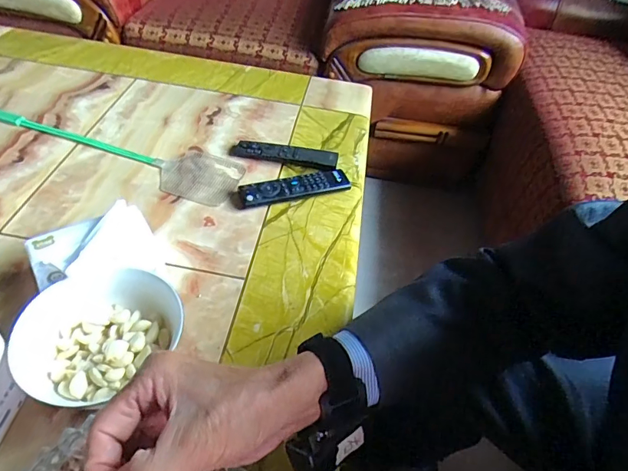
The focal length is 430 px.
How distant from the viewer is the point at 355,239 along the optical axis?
598 mm

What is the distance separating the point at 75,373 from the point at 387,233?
115.9 centimetres

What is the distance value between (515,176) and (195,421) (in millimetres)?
1030

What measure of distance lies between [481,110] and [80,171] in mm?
1081

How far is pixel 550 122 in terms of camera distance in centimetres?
104.0

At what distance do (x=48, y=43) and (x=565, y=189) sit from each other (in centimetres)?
110.5

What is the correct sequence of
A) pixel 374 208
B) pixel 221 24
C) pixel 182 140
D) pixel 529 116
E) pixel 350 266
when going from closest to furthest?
pixel 350 266 < pixel 182 140 < pixel 529 116 < pixel 221 24 < pixel 374 208

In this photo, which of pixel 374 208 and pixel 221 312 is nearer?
pixel 221 312

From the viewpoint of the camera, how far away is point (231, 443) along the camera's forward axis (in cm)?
24.0

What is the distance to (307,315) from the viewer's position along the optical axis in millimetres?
498

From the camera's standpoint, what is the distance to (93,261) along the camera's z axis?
1.407ft

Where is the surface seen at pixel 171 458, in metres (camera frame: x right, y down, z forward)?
(-0.073, 0.114, 0.220)

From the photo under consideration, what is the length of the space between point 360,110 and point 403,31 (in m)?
0.379

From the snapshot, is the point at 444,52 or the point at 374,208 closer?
the point at 444,52

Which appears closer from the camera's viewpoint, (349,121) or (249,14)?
(349,121)

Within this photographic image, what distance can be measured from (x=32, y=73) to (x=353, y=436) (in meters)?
0.862

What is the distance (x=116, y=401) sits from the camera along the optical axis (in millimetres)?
247

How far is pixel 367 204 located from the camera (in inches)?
55.52

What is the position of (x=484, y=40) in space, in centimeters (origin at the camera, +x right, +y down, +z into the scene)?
(44.6, -51.2, 113.8)

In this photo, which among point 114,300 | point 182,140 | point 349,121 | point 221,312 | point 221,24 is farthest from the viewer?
point 221,24

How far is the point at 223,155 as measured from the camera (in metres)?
0.687

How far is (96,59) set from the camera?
0.903m

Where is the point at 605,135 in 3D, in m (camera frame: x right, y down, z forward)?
(0.663, -0.228, 0.990)
